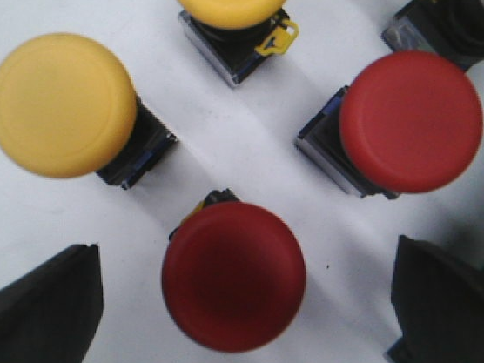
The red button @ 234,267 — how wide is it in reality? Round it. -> 0.04 meters
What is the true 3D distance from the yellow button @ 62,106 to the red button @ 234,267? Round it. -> 0.06 meters
